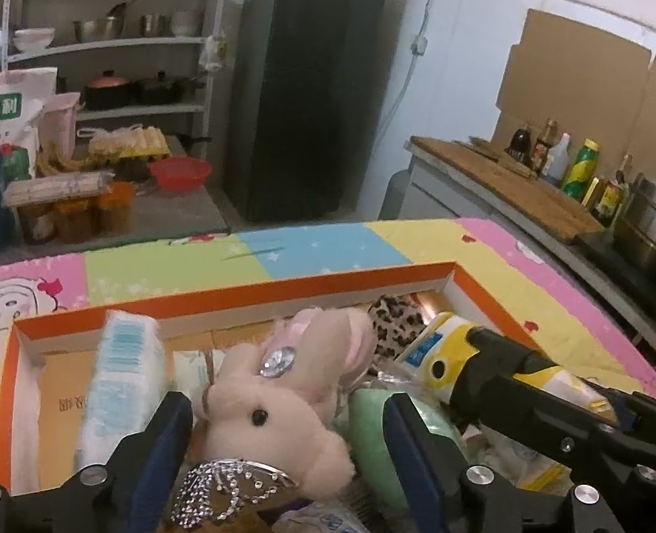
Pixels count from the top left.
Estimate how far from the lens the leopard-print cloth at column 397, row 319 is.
~21.6cm.

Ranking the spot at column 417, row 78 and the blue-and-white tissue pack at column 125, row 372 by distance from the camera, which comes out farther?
The spot at column 417, row 78.

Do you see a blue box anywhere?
No.

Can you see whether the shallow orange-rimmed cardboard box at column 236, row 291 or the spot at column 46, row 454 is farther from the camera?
The shallow orange-rimmed cardboard box at column 236, row 291.

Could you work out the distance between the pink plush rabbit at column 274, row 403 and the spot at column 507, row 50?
~171.8cm.

